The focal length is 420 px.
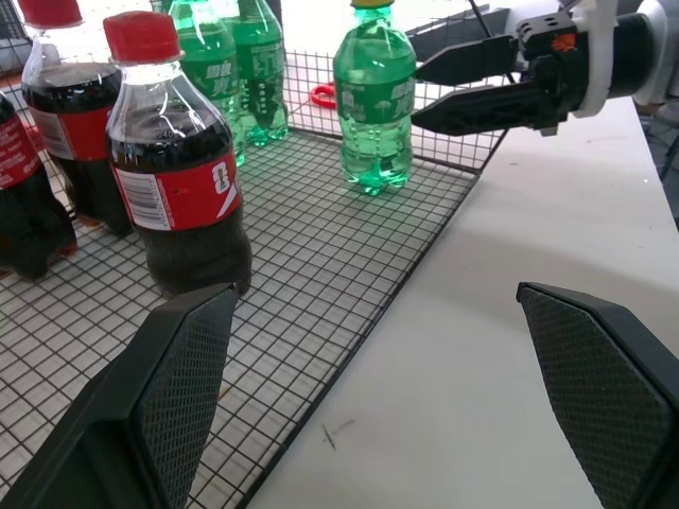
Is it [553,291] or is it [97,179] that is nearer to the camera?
[553,291]

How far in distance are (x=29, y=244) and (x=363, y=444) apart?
231mm

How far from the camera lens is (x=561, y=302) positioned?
8.3 cm

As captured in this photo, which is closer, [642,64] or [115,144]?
[115,144]

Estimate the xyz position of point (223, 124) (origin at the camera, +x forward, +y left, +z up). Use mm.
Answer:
(209, 58, 67)

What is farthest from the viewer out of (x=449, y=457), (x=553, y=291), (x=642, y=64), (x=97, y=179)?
(x=97, y=179)

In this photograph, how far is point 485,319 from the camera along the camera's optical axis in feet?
0.816

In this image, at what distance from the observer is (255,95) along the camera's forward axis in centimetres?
39.3

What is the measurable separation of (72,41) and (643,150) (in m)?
0.509

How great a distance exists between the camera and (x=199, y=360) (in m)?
0.079

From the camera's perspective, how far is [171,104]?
0.628 ft

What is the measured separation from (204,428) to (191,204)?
14.6 centimetres

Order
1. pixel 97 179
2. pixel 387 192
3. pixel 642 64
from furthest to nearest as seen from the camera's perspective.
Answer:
pixel 387 192 > pixel 97 179 > pixel 642 64

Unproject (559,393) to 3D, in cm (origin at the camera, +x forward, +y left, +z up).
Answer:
(8.6, -4.6, -2.9)

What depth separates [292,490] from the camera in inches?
6.97

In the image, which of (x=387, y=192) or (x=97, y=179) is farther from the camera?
(x=387, y=192)

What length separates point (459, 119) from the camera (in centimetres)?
25.4

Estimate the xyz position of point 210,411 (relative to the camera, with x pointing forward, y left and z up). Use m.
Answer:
(0.083, 0.025, -0.031)

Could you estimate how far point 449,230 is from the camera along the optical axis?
0.320 m

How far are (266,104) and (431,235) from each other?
0.695 feet

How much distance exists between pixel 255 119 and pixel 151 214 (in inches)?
9.19

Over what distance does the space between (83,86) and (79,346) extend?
0.153 m

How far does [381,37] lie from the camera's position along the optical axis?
0.931 feet
